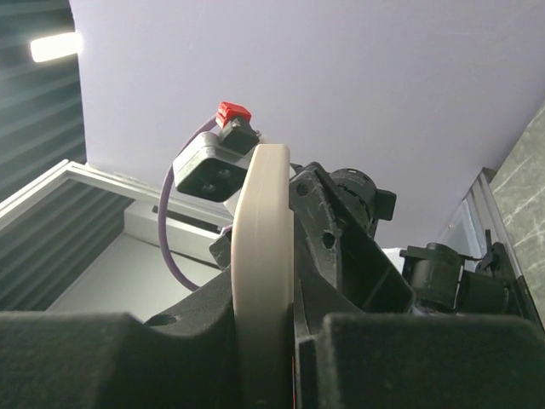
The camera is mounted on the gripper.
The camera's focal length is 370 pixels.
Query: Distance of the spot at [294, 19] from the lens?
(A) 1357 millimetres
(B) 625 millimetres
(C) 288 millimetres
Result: B
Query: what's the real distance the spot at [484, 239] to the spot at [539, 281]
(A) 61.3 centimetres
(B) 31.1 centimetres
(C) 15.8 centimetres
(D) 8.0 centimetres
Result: C
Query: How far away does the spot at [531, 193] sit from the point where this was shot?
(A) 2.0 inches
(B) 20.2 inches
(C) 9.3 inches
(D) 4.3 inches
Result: B
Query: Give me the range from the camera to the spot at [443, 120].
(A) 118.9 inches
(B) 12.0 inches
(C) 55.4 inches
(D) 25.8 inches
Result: D
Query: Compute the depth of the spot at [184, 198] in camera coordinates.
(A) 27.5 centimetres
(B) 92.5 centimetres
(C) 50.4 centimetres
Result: B
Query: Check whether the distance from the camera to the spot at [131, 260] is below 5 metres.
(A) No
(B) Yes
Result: B
